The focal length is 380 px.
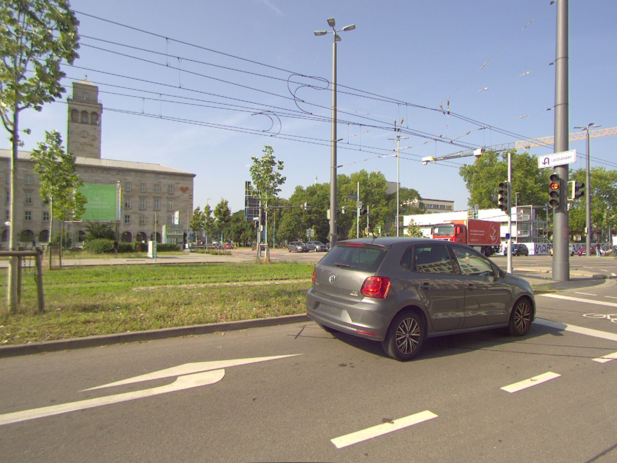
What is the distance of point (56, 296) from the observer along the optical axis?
7426 millimetres

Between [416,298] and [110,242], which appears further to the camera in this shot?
[110,242]

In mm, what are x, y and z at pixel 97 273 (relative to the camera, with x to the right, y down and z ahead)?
(-6998, 1344, 12319)

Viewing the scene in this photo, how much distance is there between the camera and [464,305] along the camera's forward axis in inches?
202

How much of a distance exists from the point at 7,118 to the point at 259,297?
16.9 feet

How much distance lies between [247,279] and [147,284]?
8.78 feet

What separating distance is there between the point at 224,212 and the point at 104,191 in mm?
16198

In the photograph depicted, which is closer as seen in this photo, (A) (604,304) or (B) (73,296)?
(B) (73,296)

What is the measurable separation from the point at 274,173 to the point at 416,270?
15.9m

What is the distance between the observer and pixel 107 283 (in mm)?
9341

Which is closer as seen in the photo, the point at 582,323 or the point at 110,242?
the point at 582,323

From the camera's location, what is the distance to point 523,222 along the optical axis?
74.8 metres

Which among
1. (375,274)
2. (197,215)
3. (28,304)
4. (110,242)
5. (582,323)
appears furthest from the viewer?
(197,215)

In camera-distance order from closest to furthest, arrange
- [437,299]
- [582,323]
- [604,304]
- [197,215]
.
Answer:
[437,299] < [582,323] < [604,304] < [197,215]

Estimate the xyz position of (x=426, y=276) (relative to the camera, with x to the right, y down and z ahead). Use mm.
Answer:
(1512, 560, 4925)

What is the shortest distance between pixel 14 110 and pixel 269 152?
1481 cm

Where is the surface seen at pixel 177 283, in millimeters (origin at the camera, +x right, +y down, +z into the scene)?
(-3338, 1265, 9509)

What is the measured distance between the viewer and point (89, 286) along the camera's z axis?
845 centimetres

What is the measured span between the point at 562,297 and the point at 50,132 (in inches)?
719

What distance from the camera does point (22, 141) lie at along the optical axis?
6.08 m

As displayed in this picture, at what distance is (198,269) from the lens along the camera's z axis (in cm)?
1408

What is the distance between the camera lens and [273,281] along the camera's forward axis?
1026 centimetres

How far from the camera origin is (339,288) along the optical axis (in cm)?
477
